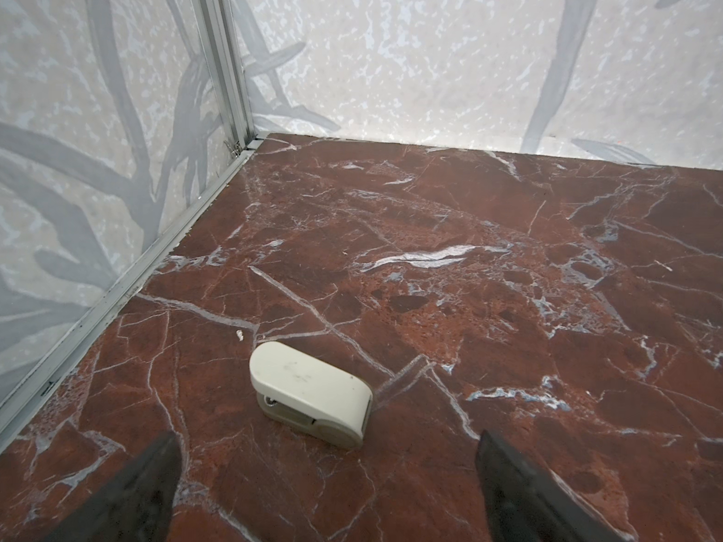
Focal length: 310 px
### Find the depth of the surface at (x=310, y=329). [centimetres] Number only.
21.5

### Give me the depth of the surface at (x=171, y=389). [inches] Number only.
7.1

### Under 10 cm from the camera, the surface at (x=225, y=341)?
no

